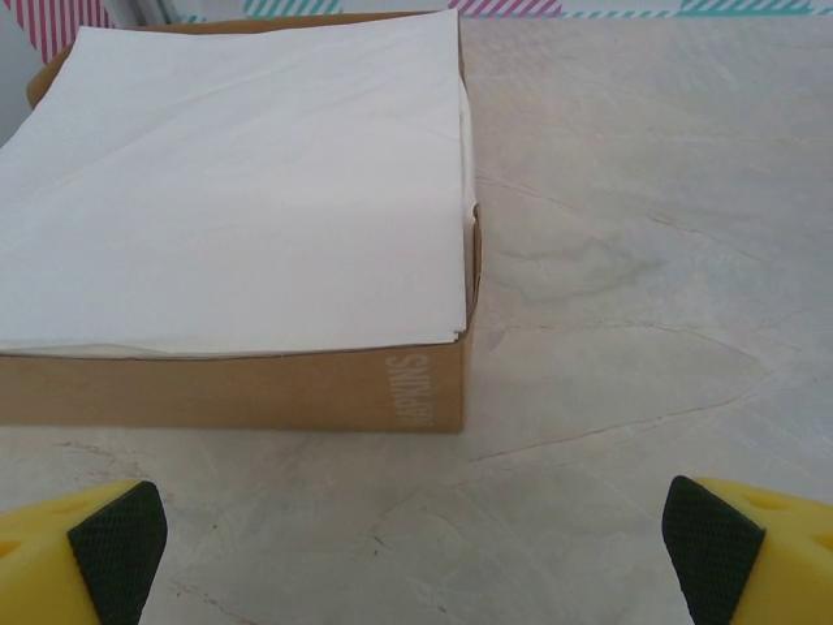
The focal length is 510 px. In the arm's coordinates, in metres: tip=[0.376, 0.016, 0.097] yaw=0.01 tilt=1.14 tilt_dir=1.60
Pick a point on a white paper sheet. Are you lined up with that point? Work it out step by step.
White paper sheet: at (250, 194)
Where the gripper would land, going straight down: (425, 595)
Offset right in the image ~ -0.056 m
Offset up in the image ~ 0.114 m
Image right, in the arm's axes = (cos(yaw), sin(yaw)) = (cos(0.01), sin(0.01)) = (1.000, 0.010)
Image up, in the arm's axes = (-sin(yaw), cos(yaw)) = (-0.010, 1.000)
Move = offset right * image right + offset up * image up = -0.056 * (1.000, 0.010) + 0.114 * (-0.010, 1.000) = (-0.057, 0.113) m
Target = tip + move = (0.376, 0.016) + (-0.057, 0.113) = (0.319, 0.129) m
Length of the move = sqrt((-0.057)**2 + 0.113**2) = 0.127 m
Lined up (within 0.02 m)? 0.127 >= 0.02, so no
